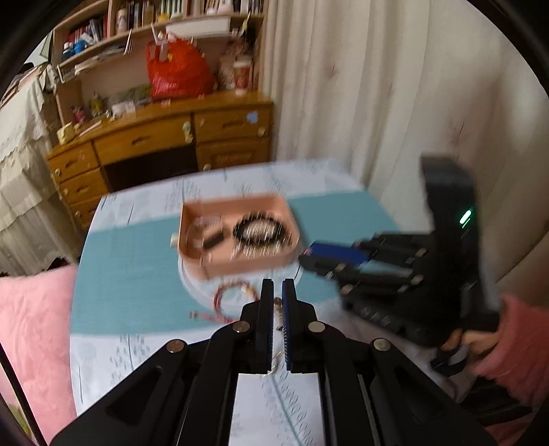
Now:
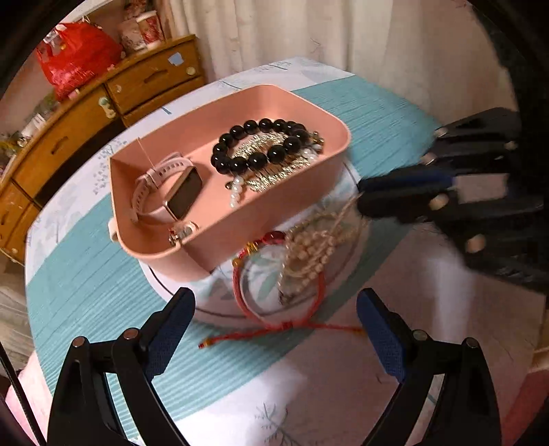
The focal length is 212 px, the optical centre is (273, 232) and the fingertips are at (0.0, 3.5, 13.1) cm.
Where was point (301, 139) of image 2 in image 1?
[279, 235]
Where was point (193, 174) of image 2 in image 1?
[221, 235]
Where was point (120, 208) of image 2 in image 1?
[182, 232]
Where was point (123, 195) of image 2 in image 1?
[184, 225]
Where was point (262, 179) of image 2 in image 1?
[251, 250]
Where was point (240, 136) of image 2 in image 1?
[253, 220]
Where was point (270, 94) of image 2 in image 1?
[279, 201]
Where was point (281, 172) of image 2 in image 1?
[261, 250]
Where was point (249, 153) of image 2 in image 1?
[251, 235]
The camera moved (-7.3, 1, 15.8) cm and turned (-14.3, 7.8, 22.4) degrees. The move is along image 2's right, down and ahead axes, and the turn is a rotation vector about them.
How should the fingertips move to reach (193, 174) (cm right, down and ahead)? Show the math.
Match in image 1: (221, 235)
Lens distortion: too large to triangulate
Depth ≈ 15.5 cm
Right of the camera ≈ -6.3 cm
Down from the camera ≈ -4.6 cm
Offset = (right, down, depth) − fingertips = (-6.3, -4.6, 15.5) − (0.0, 3.5, 13.1) = (-6.3, -8.1, 2.4) cm
Would closing now pinch that exact spot? no
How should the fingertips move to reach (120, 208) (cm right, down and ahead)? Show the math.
Match in image 1: (182, 232)
Lens distortion: too large to triangulate
Depth ≈ 11.9 cm
Right of the camera ≈ -10.7 cm
Down from the camera ≈ -1.7 cm
Offset = (right, down, depth) − fingertips = (-10.7, -1.7, 11.9) − (0.0, 3.5, 13.1) = (-10.7, -5.2, -1.2) cm
Would closing now pinch that exact spot? no
